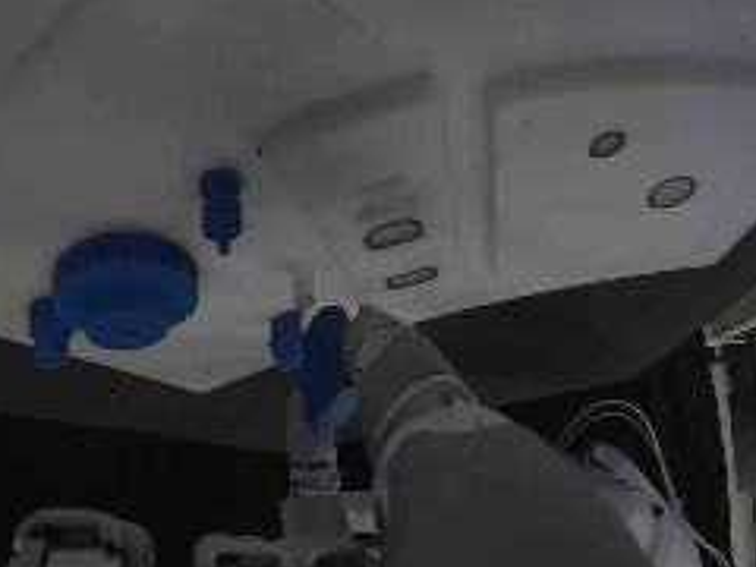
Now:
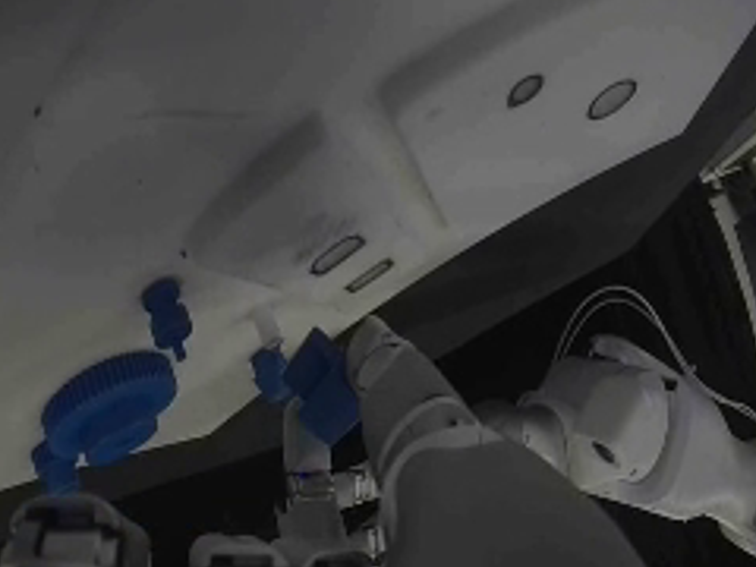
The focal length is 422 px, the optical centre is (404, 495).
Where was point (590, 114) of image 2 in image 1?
[650, 200]
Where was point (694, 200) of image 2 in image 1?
[698, 356]
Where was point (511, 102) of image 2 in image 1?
[593, 151]
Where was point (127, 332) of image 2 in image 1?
[173, 208]
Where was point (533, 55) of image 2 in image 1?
[625, 111]
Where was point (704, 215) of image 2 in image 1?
[702, 376]
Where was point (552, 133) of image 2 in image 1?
[614, 205]
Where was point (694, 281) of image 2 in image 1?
[683, 435]
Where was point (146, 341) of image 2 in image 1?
[189, 229]
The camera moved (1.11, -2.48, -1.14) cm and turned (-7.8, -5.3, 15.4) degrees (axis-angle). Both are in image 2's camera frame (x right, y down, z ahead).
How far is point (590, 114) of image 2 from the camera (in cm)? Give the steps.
In image 1: (650, 200)
Lens distortion: too large to triangulate
Depth ~ 13.1 cm
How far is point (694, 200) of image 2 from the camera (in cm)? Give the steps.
In image 1: (698, 356)
Lens distortion: too large to triangulate
Depth ~ 105.1 cm
